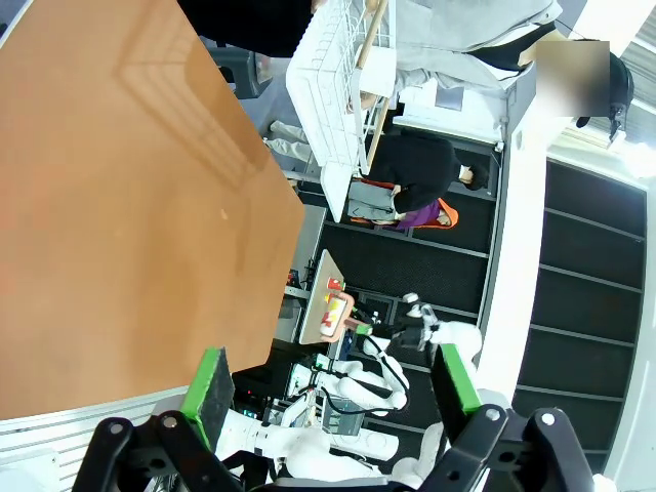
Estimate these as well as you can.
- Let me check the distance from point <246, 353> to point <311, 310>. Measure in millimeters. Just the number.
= 1098
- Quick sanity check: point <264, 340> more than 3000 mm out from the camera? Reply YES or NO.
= NO
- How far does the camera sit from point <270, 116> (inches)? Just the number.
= 109.2
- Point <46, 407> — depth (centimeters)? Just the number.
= 34.2
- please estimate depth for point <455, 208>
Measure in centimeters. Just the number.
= 452.0
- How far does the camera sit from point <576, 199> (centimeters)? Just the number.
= 413.5
